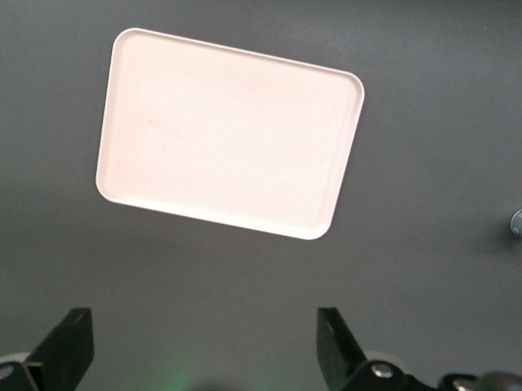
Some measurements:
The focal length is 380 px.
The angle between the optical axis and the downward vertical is 15 deg.
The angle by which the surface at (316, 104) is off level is 1 deg.
